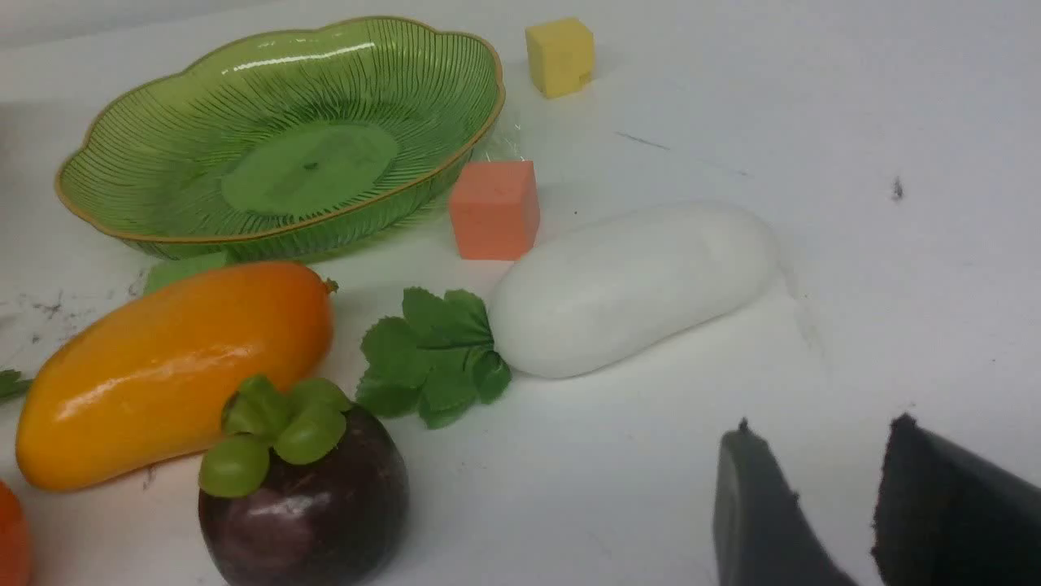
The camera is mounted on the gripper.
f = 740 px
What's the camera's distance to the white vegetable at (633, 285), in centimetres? 29.0 cm
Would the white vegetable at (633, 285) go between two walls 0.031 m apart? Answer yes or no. No
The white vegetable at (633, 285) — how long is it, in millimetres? 125 mm
